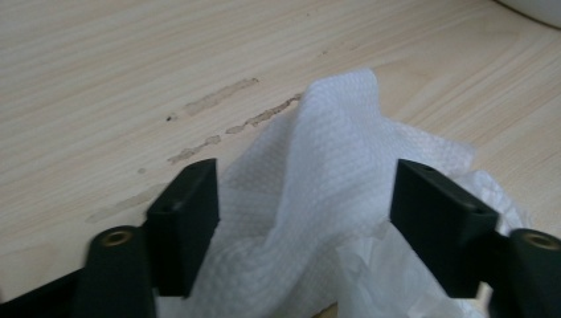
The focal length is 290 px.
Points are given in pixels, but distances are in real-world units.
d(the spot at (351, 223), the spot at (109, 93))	14.6 cm
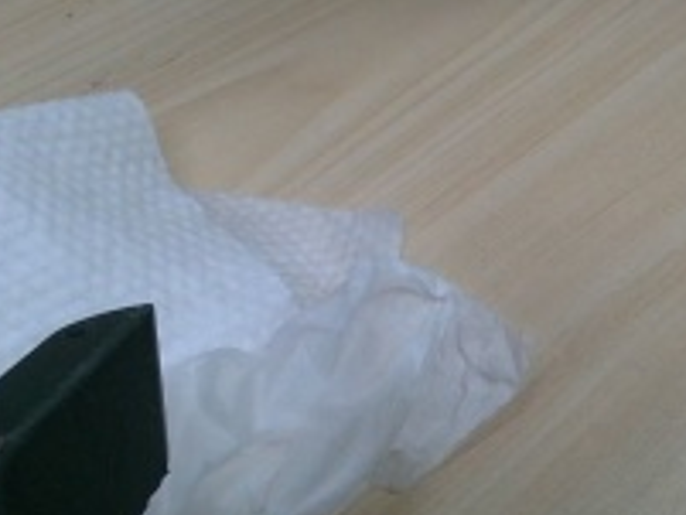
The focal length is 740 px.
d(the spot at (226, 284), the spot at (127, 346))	6.5 cm
